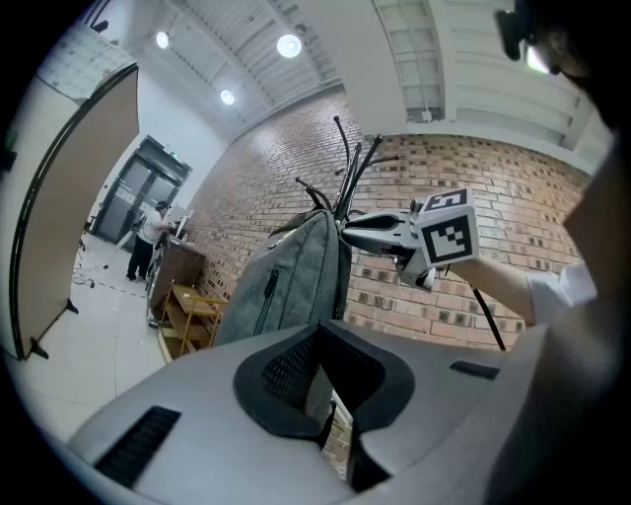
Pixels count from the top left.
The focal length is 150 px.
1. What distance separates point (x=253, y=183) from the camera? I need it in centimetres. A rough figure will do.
The z-distance from the camera to point (x=253, y=183) is 157 cm.
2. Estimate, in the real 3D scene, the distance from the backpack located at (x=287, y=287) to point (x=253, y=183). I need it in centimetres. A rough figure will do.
The segment joining the backpack located at (x=287, y=287) and point (x=253, y=183) has a length of 175 cm.
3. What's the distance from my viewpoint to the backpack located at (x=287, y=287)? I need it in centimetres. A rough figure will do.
Relative to the camera, the backpack located at (x=287, y=287) sits at a depth of 21 cm.
